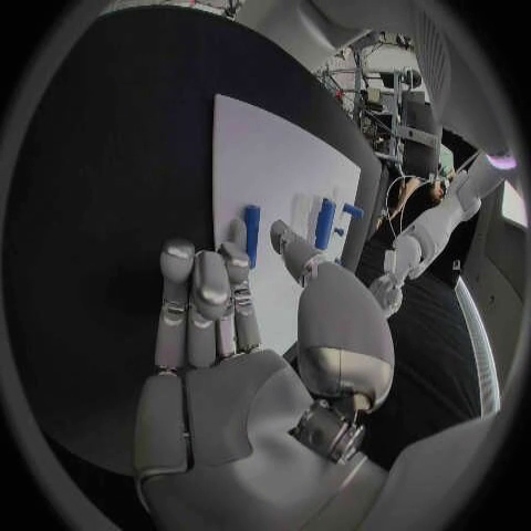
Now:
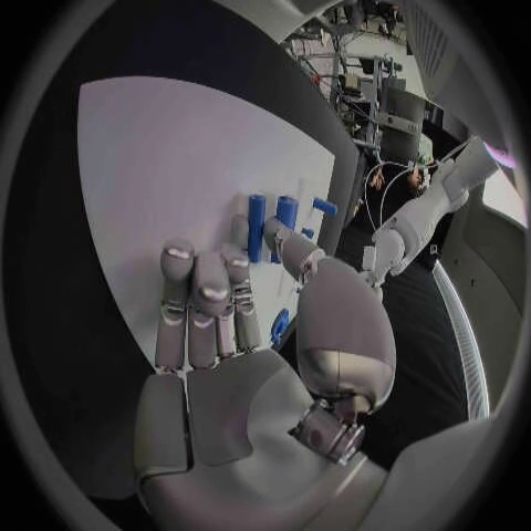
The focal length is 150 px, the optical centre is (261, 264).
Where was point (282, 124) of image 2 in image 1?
[324, 145]
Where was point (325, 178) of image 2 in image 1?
[352, 188]
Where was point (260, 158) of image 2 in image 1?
[311, 169]
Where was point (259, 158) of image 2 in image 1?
[310, 169]
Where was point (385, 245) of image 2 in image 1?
[404, 249]
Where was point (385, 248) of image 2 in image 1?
[404, 252]
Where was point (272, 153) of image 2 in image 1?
[318, 166]
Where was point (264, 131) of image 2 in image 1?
[314, 150]
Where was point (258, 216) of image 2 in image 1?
moved
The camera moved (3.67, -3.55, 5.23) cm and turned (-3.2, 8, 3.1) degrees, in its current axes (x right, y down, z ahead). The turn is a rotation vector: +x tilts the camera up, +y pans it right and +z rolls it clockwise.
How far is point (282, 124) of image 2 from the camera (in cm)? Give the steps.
Same point in image 1: (324, 145)
Lens distortion: too large to triangulate
Estimated depth ~ 13.4 cm
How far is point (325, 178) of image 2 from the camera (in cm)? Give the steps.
Same point in image 1: (352, 188)
Lens distortion: too large to triangulate
Estimated depth ~ 27.3 cm
